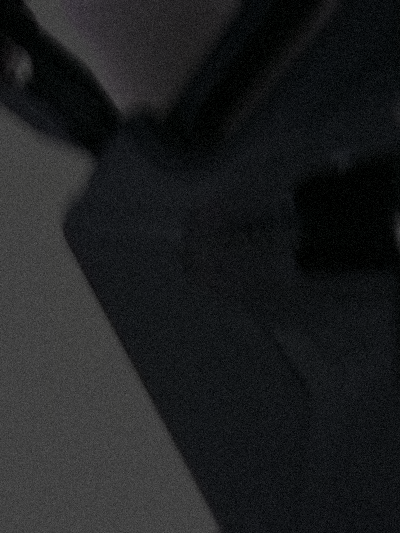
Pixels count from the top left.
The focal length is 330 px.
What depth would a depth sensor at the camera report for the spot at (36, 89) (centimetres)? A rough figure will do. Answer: Around 12 cm.
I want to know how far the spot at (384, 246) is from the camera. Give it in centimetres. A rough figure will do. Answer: I'd estimate 6 cm.
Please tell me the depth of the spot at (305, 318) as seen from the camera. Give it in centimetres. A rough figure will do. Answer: Its depth is about 6 cm.
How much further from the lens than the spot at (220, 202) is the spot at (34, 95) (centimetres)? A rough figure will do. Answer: I'd say 5 cm.
